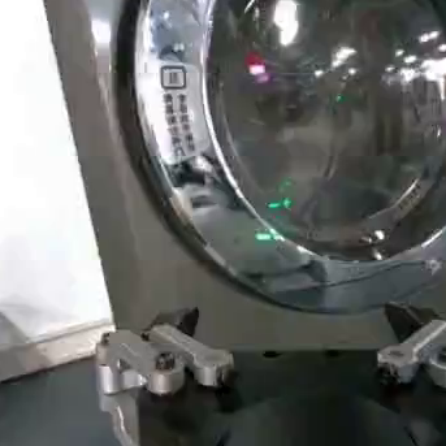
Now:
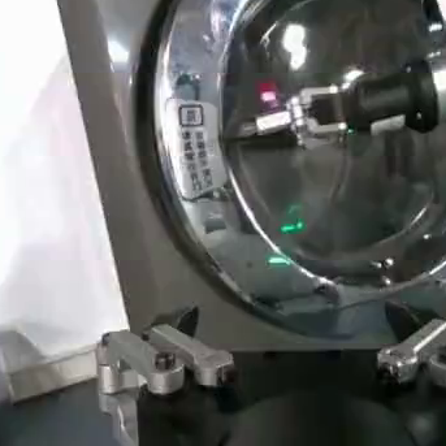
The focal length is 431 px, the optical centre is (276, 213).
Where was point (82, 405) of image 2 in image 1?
[69, 385]
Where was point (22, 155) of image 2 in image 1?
[3, 130]
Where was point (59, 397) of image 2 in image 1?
[45, 377]
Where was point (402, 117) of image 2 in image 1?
moved
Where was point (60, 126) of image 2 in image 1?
[42, 101]
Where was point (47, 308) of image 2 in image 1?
[30, 288]
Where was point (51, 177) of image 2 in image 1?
[33, 153]
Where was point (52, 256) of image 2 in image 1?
[35, 235]
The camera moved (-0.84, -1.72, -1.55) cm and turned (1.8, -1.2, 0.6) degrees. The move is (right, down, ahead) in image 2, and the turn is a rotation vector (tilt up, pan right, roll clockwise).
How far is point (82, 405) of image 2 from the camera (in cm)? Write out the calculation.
Same point in image 1: (69, 385)
Lens distortion: small
Without the rotation = (69, 385) rotated by (-1.8, 1.2, -0.6) degrees = (79, 401)
Disparity in y = 401 - 405 = -4 px, too small to triangulate
Estimated depth ≈ 110.0 cm
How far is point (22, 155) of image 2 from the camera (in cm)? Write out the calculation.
Same point in image 1: (3, 130)
Lens distortion: small
Without the rotation = (3, 130) rotated by (-1.8, 1.2, -0.6) degrees = (16, 148)
Disparity in y = 148 - 155 = -7 px, too small to triangulate
Estimated depth ≈ 113.5 cm
